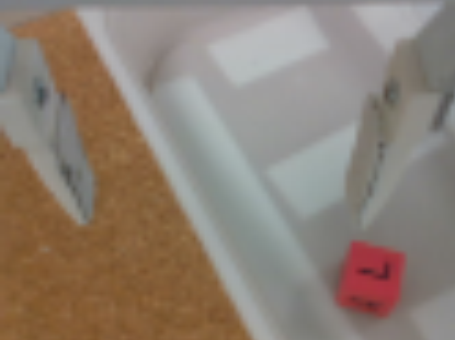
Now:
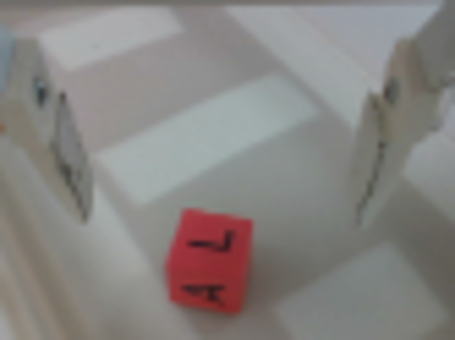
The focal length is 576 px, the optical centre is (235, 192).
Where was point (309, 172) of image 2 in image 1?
[437, 198]
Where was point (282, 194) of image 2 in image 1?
[415, 217]
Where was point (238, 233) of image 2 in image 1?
[394, 264]
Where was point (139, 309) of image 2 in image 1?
[311, 306]
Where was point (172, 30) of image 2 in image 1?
[319, 45]
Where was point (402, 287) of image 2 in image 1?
out of view
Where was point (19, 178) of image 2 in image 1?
[210, 187]
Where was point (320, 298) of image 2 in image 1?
[444, 308]
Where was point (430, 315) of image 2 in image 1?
out of view
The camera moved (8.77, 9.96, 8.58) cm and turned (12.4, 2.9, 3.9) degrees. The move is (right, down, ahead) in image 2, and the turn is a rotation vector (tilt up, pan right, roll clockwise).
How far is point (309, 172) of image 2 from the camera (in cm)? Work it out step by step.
Same point in image 1: (437, 198)
Lens distortion: small
Without the rotation = (437, 198) rotated by (-12.4, -2.9, -3.9) degrees = (413, 311)
Parallax in y = 311 − 172 = 139 px
Pixels from centre = 311 − 192 = 119 px
Depth = (focal length × move down − pixels from centre × move ahead) ÷ parallax = (576 × 9.96 − 119 × 8.58) ÷ 139 = (5736.96 − 1021.02) ÷ 139 = 4715.94 ÷ 139 = 33.9 cm
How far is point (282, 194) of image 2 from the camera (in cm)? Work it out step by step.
Same point in image 1: (415, 217)
Lens distortion: small
Without the rotation = (415, 217) rotated by (-12.4, -2.9, -3.9) degrees = (394, 332)
Parallax in y = 332 − 194 = 138 px
Pixels from centre = 332 − 192 = 140 px
Depth = (focal length × move down − pixels from centre × move ahead) ÷ parallax = (576 × 9.96 − 140 × 8.58) ÷ 138 = (5736.96 − 1201.2) ÷ 138 = 4535.76 ÷ 138 = 32.9 cm
